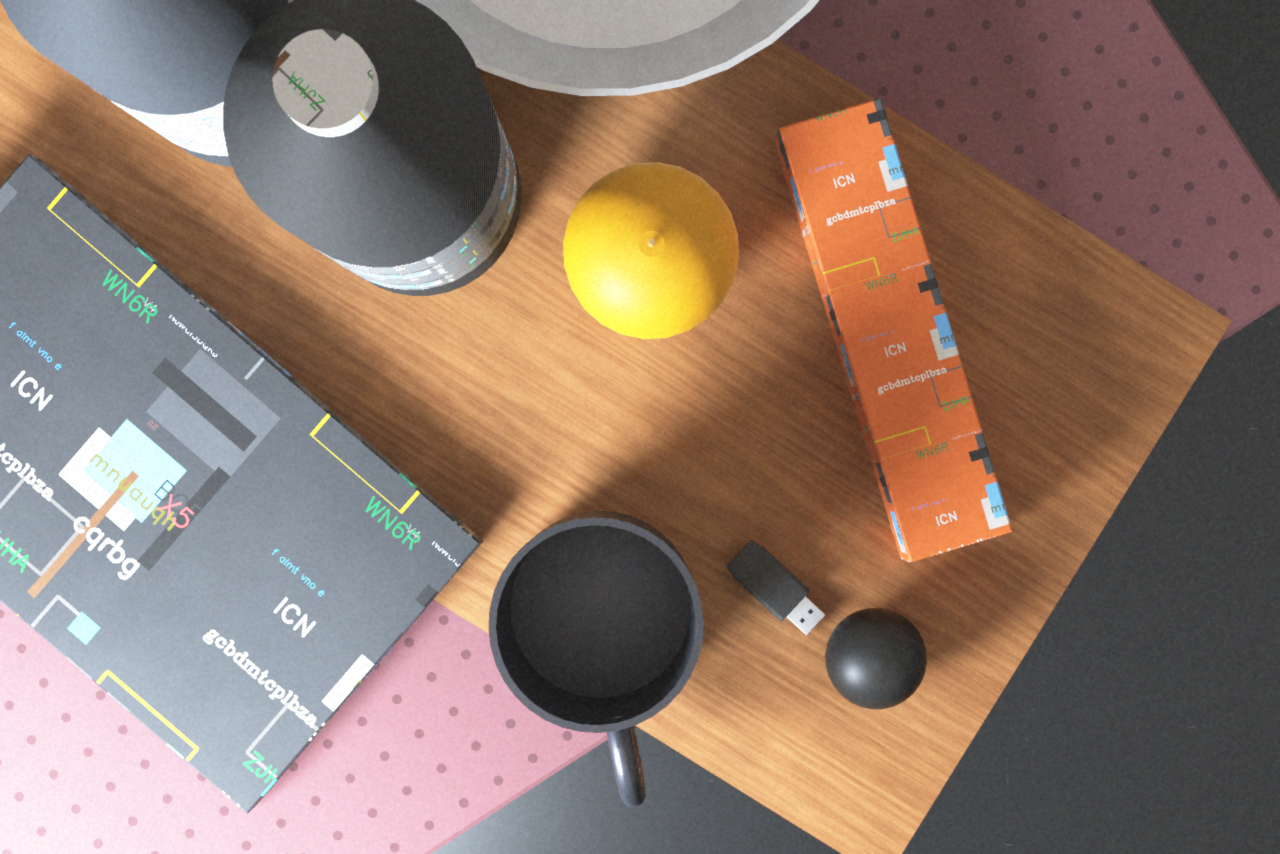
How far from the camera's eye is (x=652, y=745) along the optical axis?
1.636m

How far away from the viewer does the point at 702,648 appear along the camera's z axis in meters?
1.005

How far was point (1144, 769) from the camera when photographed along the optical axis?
163.6 centimetres

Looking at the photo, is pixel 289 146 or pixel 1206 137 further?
pixel 1206 137

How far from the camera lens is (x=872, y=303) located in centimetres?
96.9

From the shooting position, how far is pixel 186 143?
93.9 centimetres

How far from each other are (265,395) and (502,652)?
16.4cm

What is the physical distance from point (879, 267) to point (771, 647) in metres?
0.171

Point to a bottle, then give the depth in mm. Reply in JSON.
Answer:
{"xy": [374, 142], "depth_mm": 728}

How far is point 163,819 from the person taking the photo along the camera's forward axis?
100.5 centimetres

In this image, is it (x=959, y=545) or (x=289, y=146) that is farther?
(x=959, y=545)

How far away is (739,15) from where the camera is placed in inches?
39.15

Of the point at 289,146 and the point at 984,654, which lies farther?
the point at 984,654

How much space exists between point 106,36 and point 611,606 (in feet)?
1.176

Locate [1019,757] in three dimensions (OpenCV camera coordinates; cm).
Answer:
(26.7, 23.2, 163.6)

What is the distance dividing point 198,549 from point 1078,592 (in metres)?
0.822

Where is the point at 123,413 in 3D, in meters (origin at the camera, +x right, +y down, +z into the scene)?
(-0.219, -0.006, 0.985)

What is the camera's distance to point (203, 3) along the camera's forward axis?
0.761 meters
